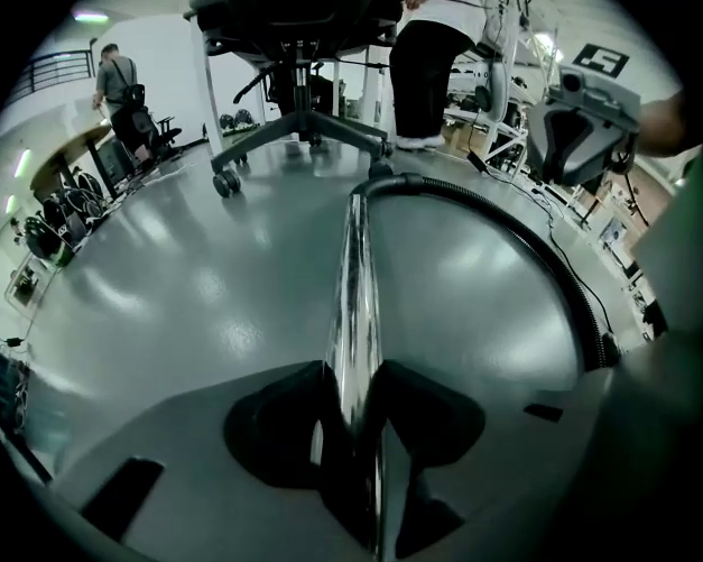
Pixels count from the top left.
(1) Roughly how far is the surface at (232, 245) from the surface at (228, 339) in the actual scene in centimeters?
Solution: 16.4 centimetres
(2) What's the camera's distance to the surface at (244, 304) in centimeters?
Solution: 18.4 centimetres
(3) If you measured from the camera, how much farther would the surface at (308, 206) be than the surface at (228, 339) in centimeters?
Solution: 16.0 centimetres
